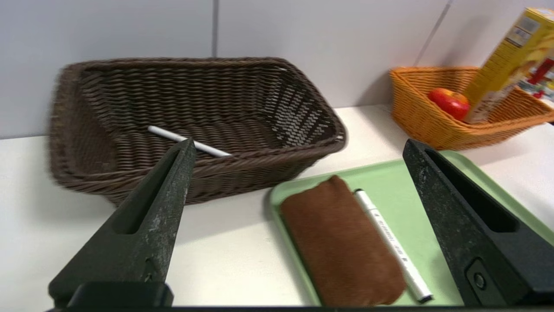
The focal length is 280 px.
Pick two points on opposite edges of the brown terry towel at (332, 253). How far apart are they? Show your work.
Real size ≈ 8.1 cm
Opposite edges: (305, 266), (378, 232)
Size in the image = √((378 − 305)² + (266 − 232)²) = 81 px
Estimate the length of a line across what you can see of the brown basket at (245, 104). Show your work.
Real size ≈ 29.7 cm
Opposite edges: (50, 131), (344, 129)
Size in the image = √((344 − 50)² + (131 − 129)²) = 294 px
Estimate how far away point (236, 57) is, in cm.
40.5
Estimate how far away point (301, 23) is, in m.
0.406
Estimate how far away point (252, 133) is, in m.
0.440
